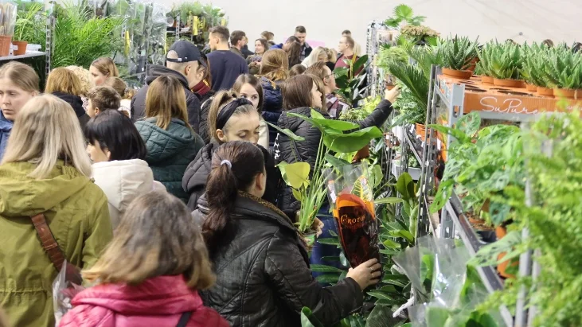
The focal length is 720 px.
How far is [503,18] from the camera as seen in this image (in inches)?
589

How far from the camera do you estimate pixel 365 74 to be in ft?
24.1

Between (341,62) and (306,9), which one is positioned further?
(306,9)

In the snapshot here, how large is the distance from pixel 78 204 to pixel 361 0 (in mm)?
14354

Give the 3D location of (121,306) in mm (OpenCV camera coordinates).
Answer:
(-393, 332, 1656)

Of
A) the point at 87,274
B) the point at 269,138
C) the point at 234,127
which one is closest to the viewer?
the point at 87,274

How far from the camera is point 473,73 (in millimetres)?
3000

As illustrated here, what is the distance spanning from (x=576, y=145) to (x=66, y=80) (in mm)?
3898

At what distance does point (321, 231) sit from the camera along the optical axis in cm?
363

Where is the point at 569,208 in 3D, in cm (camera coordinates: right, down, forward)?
(39, 6, 100)

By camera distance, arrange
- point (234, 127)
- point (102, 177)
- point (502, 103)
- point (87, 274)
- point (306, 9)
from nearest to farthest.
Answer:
point (87, 274) → point (502, 103) → point (102, 177) → point (234, 127) → point (306, 9)

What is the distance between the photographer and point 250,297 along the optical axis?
88.1 inches

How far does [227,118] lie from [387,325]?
125 cm

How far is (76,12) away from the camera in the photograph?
6961 mm

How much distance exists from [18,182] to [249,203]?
2.48 feet

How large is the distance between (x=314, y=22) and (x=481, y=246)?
1534 centimetres

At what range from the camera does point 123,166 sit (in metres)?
2.77

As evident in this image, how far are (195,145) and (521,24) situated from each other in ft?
41.1

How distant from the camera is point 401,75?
10.2 feet

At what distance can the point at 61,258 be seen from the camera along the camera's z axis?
7.79 feet

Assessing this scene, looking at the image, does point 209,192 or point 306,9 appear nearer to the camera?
point 209,192

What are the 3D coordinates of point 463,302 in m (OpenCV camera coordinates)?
(0.37, 0.30, 1.54)
